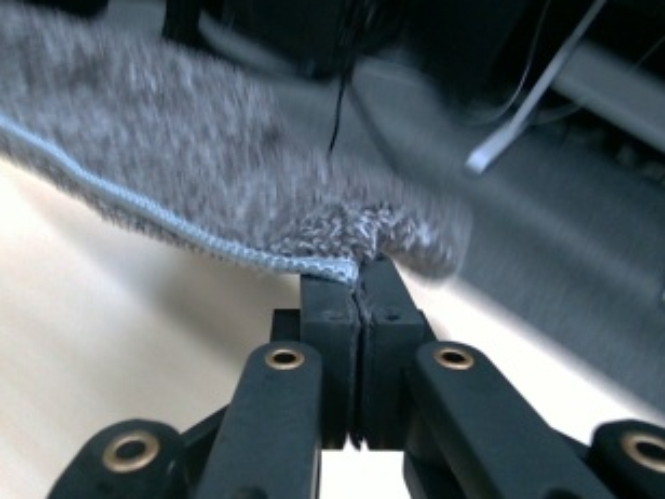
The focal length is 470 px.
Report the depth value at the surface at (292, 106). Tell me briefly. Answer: Somewhere near 159.9 centimeters.
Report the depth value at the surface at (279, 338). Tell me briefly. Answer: Depth: 8.8 centimeters.
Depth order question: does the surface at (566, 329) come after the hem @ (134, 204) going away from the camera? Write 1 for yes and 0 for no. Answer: 1
